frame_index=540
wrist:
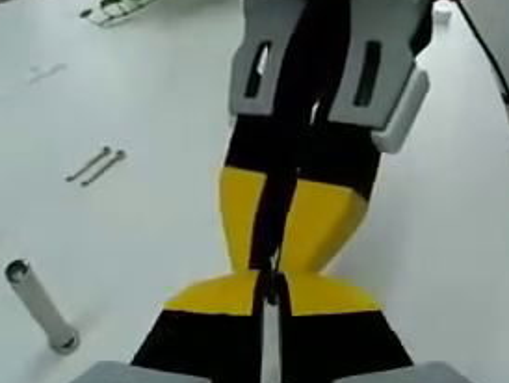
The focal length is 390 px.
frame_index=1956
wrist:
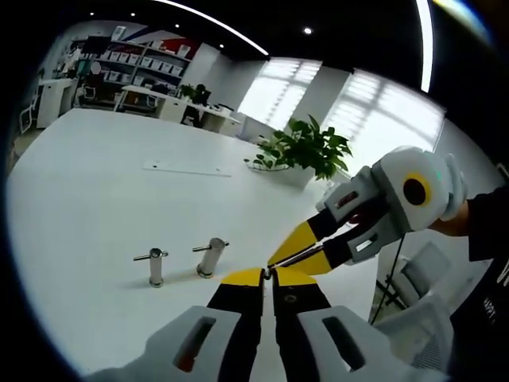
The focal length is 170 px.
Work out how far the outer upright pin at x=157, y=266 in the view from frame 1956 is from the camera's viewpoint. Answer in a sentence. The outer upright pin at x=157, y=266 in the view from frame 1956 has a depth from the camera of 13.8cm.
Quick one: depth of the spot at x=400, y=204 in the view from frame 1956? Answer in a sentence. The z-distance from the camera to the spot at x=400, y=204 in the view from frame 1956 is 10.7cm.
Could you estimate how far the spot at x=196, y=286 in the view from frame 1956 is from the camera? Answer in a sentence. From the lens, the spot at x=196, y=286 in the view from frame 1956 is about 18.7cm away.
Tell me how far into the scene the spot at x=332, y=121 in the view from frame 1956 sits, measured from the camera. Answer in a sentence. Along the camera's viewing axis, the spot at x=332, y=121 in the view from frame 1956 is 243.8cm out.
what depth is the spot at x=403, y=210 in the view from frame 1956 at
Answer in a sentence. The camera sees the spot at x=403, y=210 in the view from frame 1956 at a depth of 10.5cm.
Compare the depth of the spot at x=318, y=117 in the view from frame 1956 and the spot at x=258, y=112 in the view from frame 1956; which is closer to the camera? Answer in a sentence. Looking at the spot at x=318, y=117 in the view from frame 1956 and the spot at x=258, y=112 in the view from frame 1956, what sits nearer the lens is the spot at x=318, y=117 in the view from frame 1956.
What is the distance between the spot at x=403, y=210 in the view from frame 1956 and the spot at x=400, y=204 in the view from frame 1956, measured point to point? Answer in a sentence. distance from the spot at x=403, y=210 in the view from frame 1956 to the spot at x=400, y=204 in the view from frame 1956 is roughly 0.5cm
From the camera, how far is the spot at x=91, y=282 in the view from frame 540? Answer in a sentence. Seen from the camera, the spot at x=91, y=282 in the view from frame 540 lies at a depth of 22.6cm.
